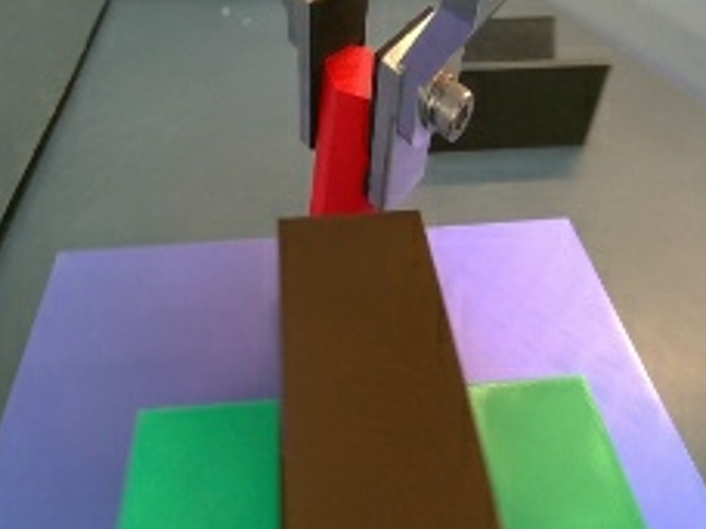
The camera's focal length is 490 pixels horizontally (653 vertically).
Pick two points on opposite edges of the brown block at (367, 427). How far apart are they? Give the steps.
True size: about 3.0 cm
Edges: (282, 429), (471, 425)
Size in the image = sqrt((471 - 282)^2 + (429 - 425)^2) = 189 px
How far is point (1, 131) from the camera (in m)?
0.31
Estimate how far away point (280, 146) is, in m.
0.35
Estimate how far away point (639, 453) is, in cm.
15.9
